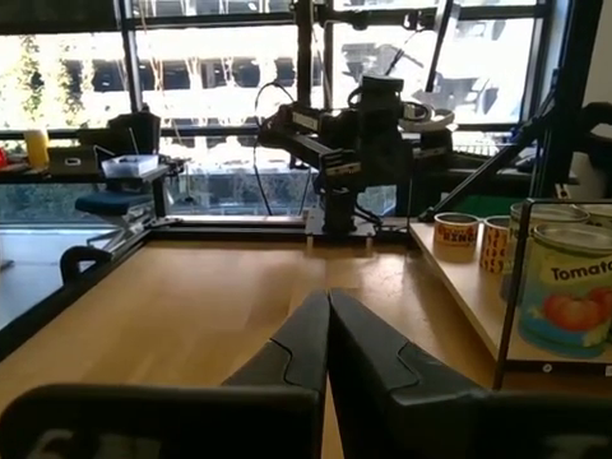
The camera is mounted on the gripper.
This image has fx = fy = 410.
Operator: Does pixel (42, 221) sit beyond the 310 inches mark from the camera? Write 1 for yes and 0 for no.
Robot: 0
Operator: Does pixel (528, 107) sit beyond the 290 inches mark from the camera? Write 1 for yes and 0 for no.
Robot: 0
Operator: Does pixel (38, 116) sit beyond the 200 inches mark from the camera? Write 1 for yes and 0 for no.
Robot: 0
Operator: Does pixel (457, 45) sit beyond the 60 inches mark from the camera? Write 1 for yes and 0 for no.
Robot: 1
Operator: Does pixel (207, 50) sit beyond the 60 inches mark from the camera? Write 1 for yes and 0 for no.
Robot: 1
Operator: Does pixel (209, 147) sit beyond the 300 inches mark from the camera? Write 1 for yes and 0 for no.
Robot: 0
